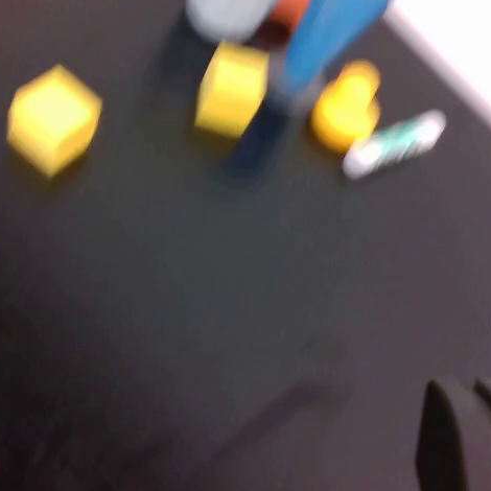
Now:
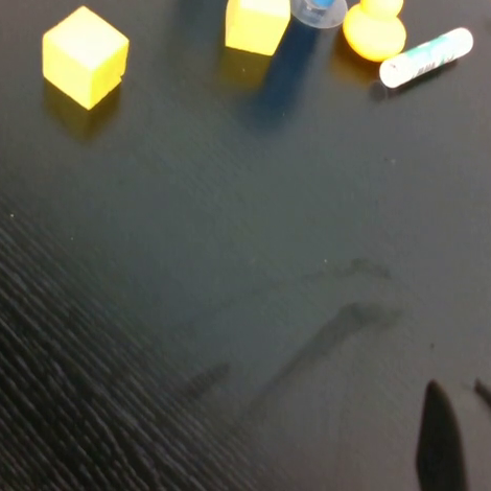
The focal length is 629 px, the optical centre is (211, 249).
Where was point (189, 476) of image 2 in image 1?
out of view
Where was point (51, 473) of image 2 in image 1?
out of view
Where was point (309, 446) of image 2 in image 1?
out of view
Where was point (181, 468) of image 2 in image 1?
out of view
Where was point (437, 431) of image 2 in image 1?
on the gripper
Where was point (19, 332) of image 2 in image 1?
out of view
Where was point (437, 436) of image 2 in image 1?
on the gripper
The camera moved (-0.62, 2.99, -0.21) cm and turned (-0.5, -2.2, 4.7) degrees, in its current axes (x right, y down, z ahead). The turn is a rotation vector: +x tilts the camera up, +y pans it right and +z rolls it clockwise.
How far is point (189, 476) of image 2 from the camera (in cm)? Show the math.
Same point in image 1: out of view, so can't triangulate
Depth by eye ≈ 31.0 cm
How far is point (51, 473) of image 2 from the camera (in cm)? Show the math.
Same point in image 1: out of view, so can't triangulate
Depth by eye ≈ 29.4 cm
